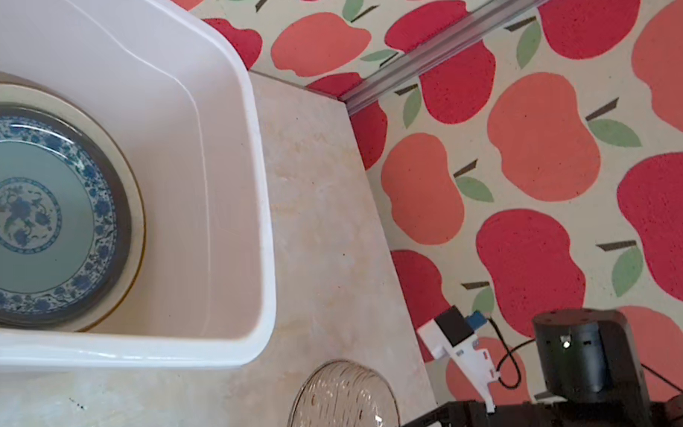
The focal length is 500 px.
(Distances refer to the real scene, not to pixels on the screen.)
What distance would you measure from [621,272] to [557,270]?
0.253 feet

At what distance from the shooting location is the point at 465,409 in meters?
0.489

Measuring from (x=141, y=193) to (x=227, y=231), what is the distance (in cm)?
9.2

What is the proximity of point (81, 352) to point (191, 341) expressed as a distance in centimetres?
6.3

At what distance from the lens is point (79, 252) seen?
1.140 ft

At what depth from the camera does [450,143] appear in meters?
0.896

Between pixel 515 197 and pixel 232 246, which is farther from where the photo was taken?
pixel 515 197

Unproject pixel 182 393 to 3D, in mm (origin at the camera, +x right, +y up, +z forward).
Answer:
(-148, -154, 447)

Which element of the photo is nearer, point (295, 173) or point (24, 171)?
point (24, 171)

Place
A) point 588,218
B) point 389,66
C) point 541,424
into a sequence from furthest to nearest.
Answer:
point 389,66 > point 588,218 > point 541,424

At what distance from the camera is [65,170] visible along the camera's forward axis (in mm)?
356

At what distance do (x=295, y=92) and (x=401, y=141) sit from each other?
23.8cm

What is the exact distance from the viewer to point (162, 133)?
39.9cm

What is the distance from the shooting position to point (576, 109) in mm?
802

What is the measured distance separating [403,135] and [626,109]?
0.328 metres

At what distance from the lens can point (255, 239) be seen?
334mm

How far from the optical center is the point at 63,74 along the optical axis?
347mm

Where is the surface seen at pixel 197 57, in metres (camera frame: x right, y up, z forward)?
(-0.112, 0.112, 0.365)

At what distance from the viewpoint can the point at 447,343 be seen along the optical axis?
0.515 m

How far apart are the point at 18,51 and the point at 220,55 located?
5.73 inches

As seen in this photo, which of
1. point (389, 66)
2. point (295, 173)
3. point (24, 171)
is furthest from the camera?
point (389, 66)

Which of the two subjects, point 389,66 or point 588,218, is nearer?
point 588,218

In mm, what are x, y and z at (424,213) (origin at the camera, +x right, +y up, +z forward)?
(136, 3, 920)
